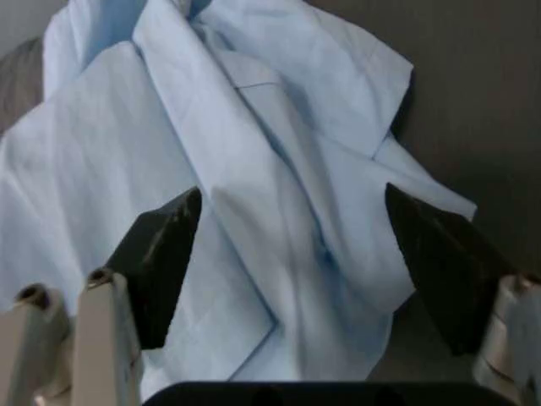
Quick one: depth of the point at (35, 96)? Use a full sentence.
The distance from the camera to the point at (35, 96) comes out to 47.8 cm.
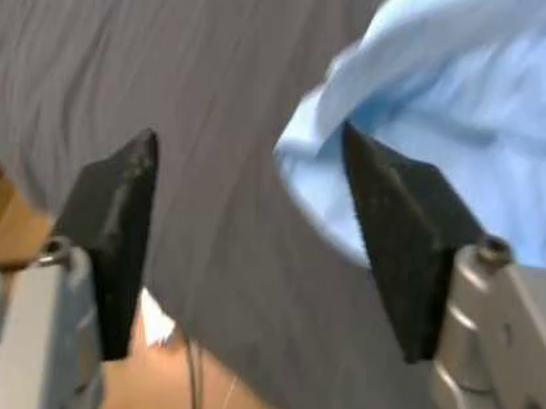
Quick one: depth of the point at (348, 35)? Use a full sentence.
The distance from the camera to the point at (348, 35) comes out to 39.0 cm.
